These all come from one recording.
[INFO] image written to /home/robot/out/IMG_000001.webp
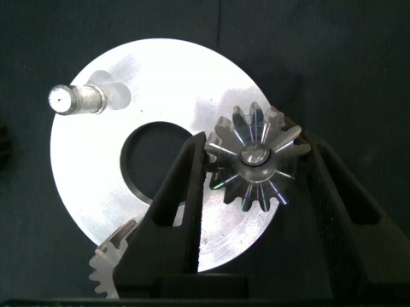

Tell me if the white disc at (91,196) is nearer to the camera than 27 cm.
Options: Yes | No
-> Yes
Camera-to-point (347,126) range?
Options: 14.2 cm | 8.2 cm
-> 14.2 cm
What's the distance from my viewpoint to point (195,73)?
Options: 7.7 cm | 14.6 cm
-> 14.6 cm
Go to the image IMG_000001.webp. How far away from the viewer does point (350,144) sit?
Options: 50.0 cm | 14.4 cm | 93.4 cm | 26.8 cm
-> 14.4 cm
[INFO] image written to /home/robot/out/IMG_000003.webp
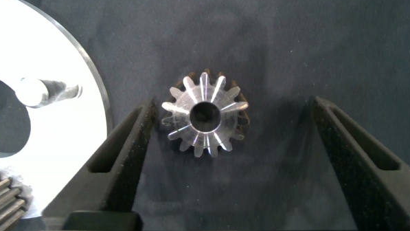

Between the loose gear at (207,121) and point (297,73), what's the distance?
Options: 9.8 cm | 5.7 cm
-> 5.7 cm
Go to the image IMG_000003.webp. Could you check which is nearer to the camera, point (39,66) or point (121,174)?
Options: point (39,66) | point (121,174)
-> point (121,174)
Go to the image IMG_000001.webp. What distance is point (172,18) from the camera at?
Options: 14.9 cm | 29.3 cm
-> 14.9 cm
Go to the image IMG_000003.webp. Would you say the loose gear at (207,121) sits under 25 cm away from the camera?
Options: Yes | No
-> Yes
